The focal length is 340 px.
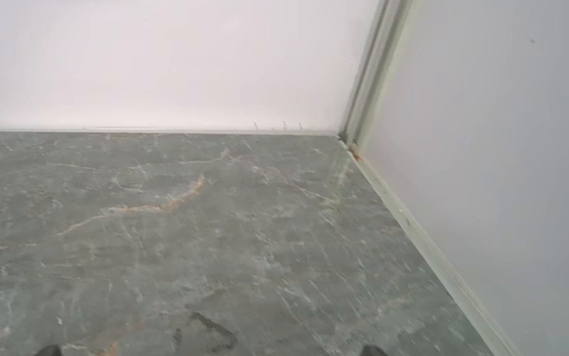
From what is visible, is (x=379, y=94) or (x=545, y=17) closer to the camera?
(x=545, y=17)

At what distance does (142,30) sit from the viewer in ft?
1.40

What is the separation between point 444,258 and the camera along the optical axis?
46.0 cm

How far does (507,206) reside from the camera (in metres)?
0.39

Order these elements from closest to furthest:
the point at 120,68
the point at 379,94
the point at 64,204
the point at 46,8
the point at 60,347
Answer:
the point at 60,347 < the point at 64,204 < the point at 46,8 < the point at 120,68 < the point at 379,94

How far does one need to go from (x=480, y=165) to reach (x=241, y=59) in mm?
311

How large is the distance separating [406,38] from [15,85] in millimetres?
540

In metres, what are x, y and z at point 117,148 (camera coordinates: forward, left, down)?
(0.424, 0.225, -0.037)

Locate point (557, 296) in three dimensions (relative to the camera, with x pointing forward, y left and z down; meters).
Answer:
(0.349, -0.221, 0.093)

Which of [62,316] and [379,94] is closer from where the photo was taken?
[62,316]

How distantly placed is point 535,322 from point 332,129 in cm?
34.7

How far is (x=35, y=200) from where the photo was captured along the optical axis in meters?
0.32

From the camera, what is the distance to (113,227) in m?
0.32

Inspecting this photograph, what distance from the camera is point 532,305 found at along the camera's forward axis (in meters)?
0.37

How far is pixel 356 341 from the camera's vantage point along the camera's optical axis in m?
0.30

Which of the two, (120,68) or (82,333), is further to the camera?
(120,68)

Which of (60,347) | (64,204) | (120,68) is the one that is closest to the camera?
(60,347)

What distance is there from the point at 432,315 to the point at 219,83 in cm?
36.8

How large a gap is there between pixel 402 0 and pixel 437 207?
0.25 m

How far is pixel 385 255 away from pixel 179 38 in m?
0.36

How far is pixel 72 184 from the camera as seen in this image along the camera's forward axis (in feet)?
1.17

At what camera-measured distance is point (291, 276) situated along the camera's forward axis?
33.3 cm

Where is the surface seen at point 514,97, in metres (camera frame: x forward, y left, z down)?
(0.382, -0.210, -0.073)
